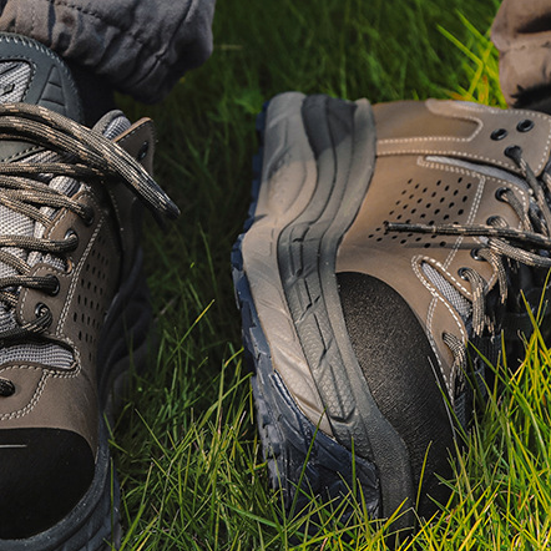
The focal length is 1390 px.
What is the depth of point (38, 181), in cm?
54.4
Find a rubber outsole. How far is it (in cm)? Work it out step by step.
Position in the image: (311, 311)
Opposite edges: (292, 94), (340, 520)
Span in the image = √((340 - 292)² + (520 - 94)²) = 429 px
Actual span ≈ 16.4 cm
Distance = focal length · actual span / span in the image = 1390 · 16.4 / 429 = 53.1 cm
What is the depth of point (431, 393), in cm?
51.2
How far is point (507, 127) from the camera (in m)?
0.60
